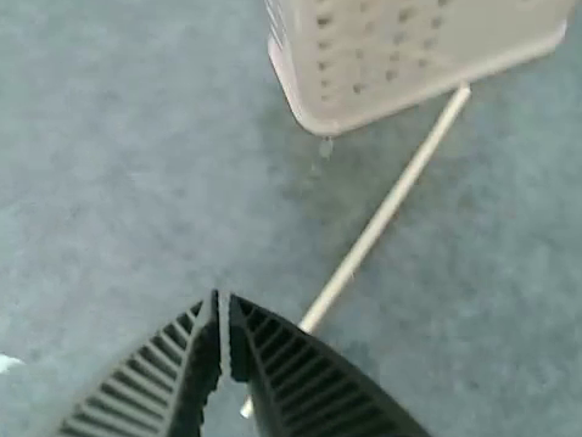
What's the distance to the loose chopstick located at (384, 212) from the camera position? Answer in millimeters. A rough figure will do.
272 millimeters.
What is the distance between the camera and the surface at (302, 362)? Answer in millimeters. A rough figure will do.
105 millimeters.
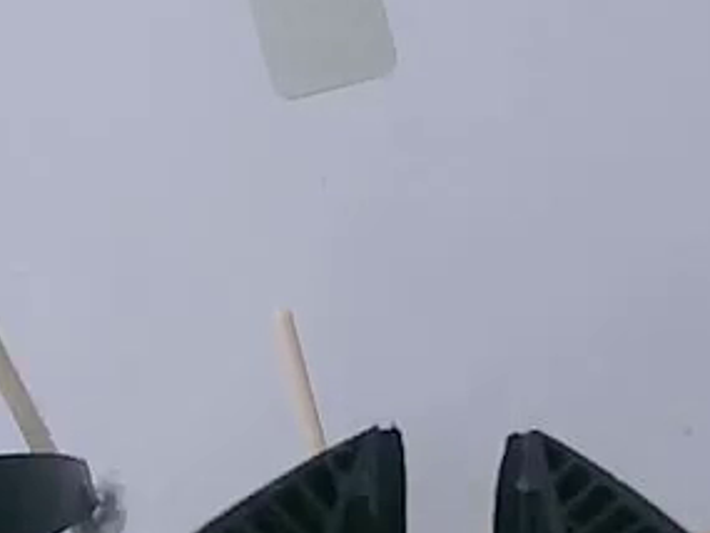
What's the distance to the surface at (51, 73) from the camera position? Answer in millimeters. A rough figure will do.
518 millimeters.
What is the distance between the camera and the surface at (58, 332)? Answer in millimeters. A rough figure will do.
539 millimeters.
